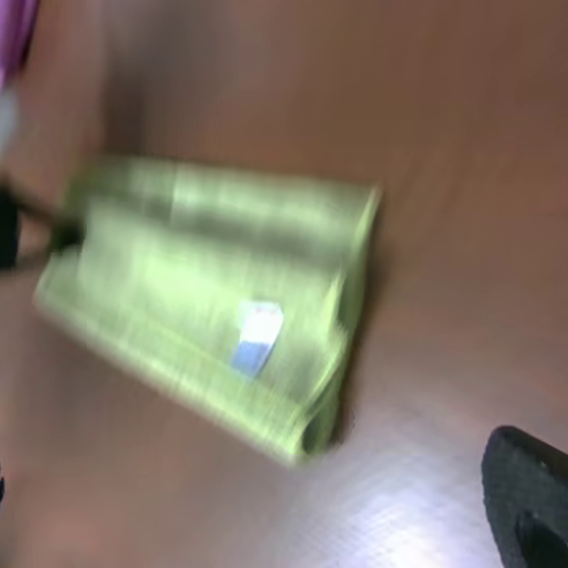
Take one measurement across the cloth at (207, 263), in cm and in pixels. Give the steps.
Real span ~ 13.5 cm
Edges: (177, 397), (228, 171)
Span in pixels = sqrt((228 - 177)**2 + (397 - 171)**2) = 232 px
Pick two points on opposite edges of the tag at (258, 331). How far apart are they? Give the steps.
Real span ~ 3.7 cm
Edges: (248, 374), (266, 303)
Span in pixels = sqrt((266 - 248)**2 + (374 - 303)**2) = 73 px
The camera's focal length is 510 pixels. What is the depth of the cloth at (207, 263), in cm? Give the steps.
Depth = focal length * real span / span in pixels = 510 * 13.5 / 232 = 29.7 cm
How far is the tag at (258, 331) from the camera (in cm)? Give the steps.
Depth = focal length * real span / span in pixels = 510 * 3.7 / 73 = 25.8 cm
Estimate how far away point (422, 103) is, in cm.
19.9
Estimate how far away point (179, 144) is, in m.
0.322
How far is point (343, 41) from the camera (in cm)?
23.0
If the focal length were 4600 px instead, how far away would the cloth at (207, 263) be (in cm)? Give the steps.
Depth = focal length * real span / span in pixels = 4600 * 13.5 / 232 = 267.7 cm
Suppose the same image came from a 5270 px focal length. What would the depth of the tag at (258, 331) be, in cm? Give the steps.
Depth = focal length * real span / span in pixels = 5270 * 3.7 / 73 = 267.1 cm
